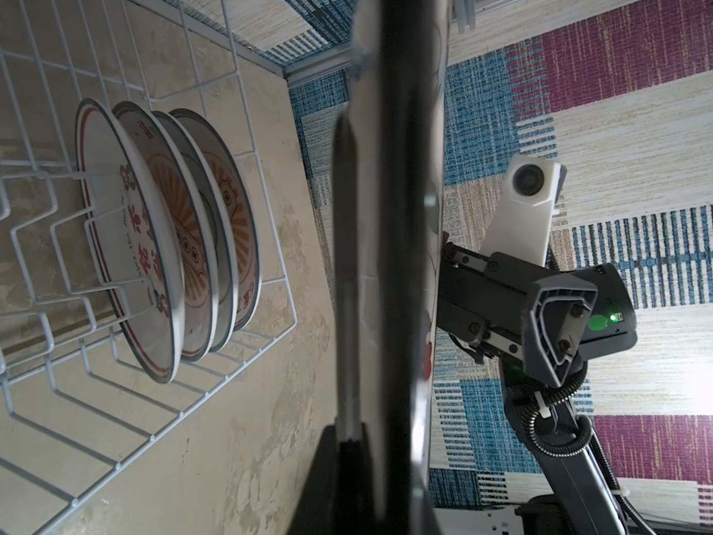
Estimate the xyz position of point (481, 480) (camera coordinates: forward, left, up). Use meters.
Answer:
(0.821, -0.295, -0.463)

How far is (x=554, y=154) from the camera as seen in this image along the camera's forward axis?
2.040 ft

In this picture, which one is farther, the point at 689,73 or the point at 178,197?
the point at 689,73

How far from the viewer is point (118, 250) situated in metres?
0.322

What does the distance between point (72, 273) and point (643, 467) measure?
3.219 ft

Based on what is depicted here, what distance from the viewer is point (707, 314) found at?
59.0 centimetres

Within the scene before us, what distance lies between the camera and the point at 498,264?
261 mm

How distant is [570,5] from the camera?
0.564m

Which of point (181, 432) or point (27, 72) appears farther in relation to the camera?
point (181, 432)

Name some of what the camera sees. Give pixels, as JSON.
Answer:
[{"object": "plate", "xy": [370, 217]}]

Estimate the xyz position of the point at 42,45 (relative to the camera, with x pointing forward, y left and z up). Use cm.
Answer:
(31.4, 28.2, 18.9)

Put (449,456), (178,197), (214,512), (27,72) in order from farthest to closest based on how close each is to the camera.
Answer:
(449,456) → (214,512) → (27,72) → (178,197)

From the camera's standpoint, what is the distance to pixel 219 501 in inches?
17.54

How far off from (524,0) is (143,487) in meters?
0.860

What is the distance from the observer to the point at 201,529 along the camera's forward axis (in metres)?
0.418

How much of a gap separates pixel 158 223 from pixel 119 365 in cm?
21.2

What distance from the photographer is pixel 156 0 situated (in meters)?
0.440

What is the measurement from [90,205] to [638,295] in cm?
83.0
